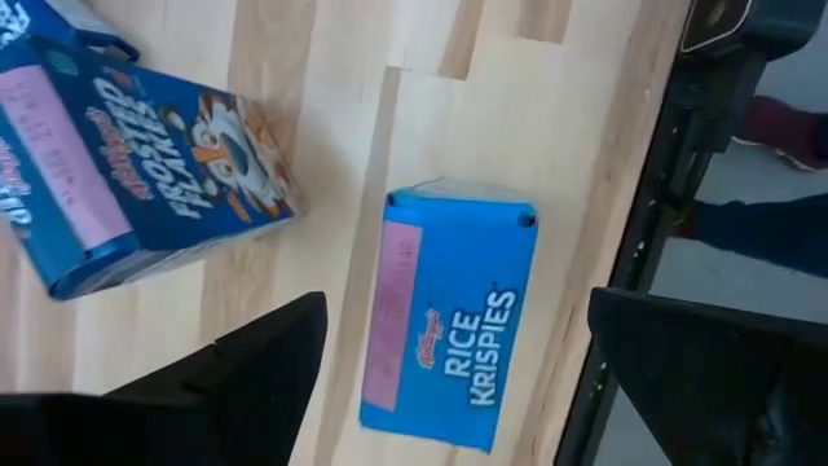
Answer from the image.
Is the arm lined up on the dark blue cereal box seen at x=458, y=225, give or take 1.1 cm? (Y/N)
N.
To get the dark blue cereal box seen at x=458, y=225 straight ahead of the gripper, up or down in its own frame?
Up.
